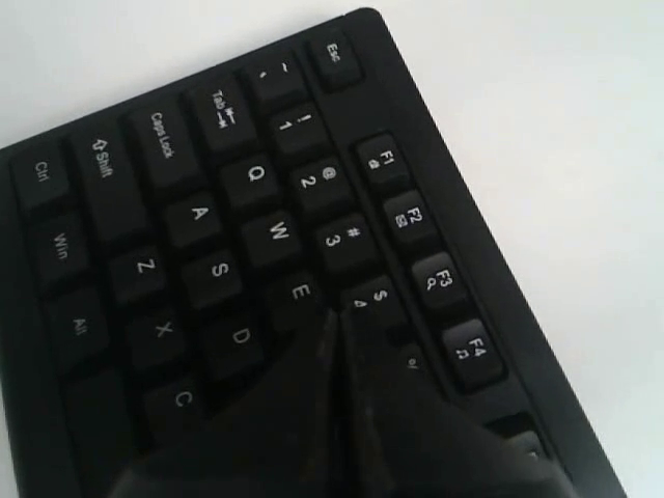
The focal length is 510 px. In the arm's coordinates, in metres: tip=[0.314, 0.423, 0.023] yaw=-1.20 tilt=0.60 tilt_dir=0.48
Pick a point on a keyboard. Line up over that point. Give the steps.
Keyboard: pixel (183, 222)
Spot straight below the gripper: (339, 369)
Offset right in the image ≈ -0.046 m
Offset up in the image ≈ 0.040 m
Image right, in the arm's axes = (cos(yaw), sin(yaw)) = (cos(-1.20), sin(-1.20)) = (0.362, -0.932)
Image up, in the arm's axes = (-sin(yaw), cos(yaw)) = (0.932, 0.362)
Move = offset right × image right + offset up × image up = -0.046 × (0.362, -0.932) + 0.040 × (0.932, 0.362) = (0.021, 0.057) m
Goal = tip + move = (0.314, 0.423) + (0.021, 0.057) = (0.335, 0.480) m
Length of the move = √(0.021² + 0.057²) = 0.061 m
Lined up before the move (within 0.02 m)? 0.061 ≥ 0.02, so no
